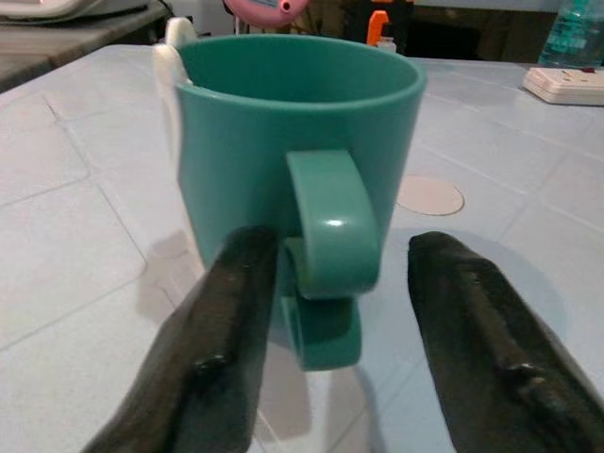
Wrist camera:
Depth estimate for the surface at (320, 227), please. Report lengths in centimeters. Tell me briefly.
Along the camera's viewing axis, the surface at (320, 227) is 7.7 cm out.

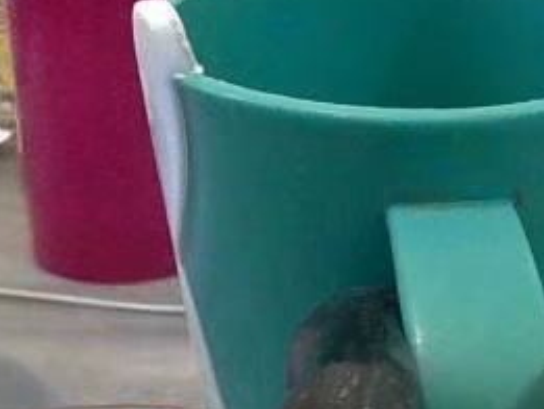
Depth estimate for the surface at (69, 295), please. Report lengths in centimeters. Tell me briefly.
Along the camera's viewing axis, the surface at (69, 295) is 41.1 cm out.

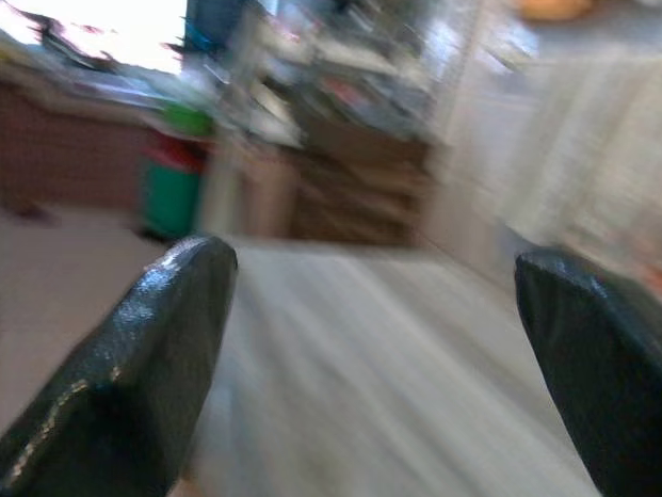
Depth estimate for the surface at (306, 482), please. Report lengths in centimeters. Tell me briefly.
Along the camera's viewing axis, the surface at (306, 482) is 20.7 cm out.

